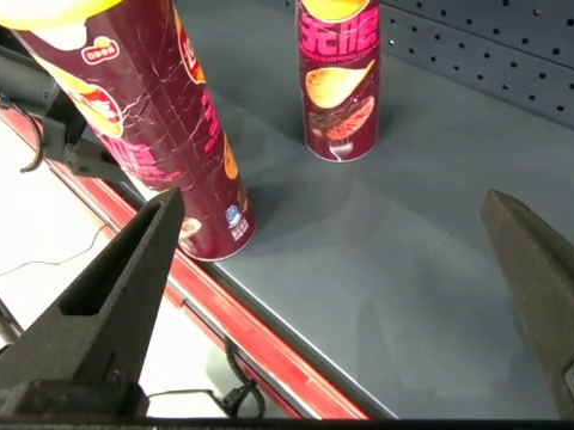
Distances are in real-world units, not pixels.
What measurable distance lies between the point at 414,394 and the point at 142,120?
0.21m

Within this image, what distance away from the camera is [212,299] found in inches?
12.02

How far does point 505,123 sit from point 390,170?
120mm

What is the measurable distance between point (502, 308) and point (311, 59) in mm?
209

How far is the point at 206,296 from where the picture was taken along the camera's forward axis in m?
0.31

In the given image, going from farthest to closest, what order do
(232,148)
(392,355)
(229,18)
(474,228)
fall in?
(229,18)
(232,148)
(474,228)
(392,355)

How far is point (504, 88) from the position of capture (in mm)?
357

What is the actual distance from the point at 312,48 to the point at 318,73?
1.8 cm

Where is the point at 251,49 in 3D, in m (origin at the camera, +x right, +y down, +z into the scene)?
(-0.041, -0.191, 0.456)

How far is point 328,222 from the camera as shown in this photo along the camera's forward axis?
12.25 inches

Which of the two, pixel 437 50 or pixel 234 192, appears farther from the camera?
pixel 437 50

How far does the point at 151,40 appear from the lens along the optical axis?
0.15 metres

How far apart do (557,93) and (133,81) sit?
1.130 feet

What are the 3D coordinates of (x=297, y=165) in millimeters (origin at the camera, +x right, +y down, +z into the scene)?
(9, -43, 350)

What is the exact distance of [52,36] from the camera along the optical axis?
12.9cm

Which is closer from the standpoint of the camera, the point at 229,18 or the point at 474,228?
the point at 474,228

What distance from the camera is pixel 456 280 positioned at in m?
0.27

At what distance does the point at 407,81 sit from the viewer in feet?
1.28

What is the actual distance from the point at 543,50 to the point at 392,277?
0.747 feet

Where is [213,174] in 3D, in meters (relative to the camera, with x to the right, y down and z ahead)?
(-0.041, -0.022, 0.222)

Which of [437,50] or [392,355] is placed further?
[437,50]

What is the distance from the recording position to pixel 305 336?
0.862ft

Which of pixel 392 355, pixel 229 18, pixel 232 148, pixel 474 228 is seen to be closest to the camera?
pixel 392 355
